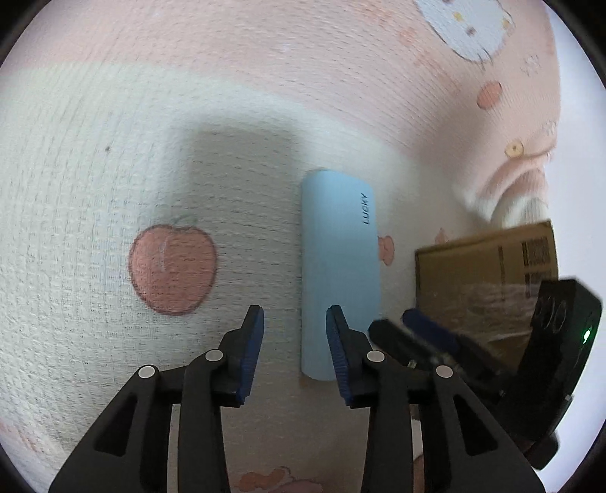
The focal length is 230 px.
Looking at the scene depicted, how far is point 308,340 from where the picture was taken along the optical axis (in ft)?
0.574

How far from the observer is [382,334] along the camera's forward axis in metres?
0.191

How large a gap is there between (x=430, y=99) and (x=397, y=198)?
0.506ft

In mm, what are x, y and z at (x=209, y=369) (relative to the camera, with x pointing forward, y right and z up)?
(68, -31, -39)

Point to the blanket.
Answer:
(94,170)

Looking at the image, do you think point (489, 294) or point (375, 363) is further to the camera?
point (489, 294)

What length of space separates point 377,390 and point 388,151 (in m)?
0.304

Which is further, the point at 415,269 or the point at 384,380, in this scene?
the point at 415,269

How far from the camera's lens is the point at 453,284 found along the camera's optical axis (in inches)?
9.62

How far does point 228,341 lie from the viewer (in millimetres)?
87

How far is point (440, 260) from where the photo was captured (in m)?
0.263

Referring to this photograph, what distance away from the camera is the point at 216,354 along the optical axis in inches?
3.04

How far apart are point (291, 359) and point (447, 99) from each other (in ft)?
1.253

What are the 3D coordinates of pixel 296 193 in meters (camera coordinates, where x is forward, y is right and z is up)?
(0.195, -0.003, 0.052)

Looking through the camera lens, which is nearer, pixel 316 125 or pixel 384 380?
pixel 384 380

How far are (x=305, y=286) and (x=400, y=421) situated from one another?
0.458 feet

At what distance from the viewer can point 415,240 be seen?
0.300m

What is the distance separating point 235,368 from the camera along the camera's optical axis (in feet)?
0.237
